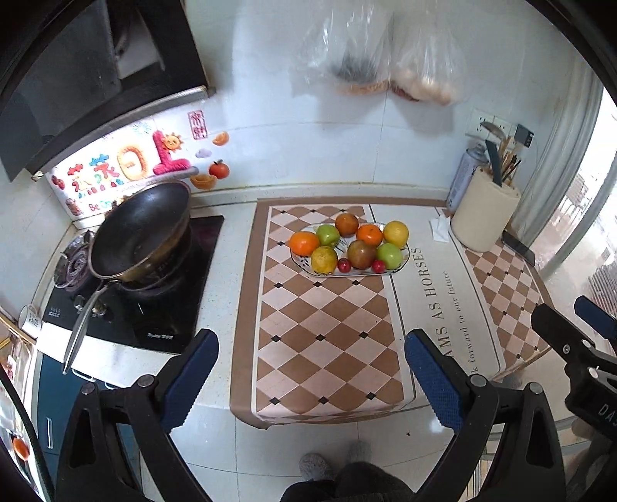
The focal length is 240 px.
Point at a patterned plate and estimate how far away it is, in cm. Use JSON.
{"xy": [401, 263], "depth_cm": 48.9}
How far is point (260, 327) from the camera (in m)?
0.441
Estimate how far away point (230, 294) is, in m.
0.486
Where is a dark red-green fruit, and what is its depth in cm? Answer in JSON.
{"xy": [361, 254], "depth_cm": 47.5}
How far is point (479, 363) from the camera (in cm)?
37.0
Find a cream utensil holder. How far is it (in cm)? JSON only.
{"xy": [484, 216], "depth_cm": 47.7}
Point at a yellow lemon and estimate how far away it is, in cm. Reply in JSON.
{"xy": [396, 233], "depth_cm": 50.2}
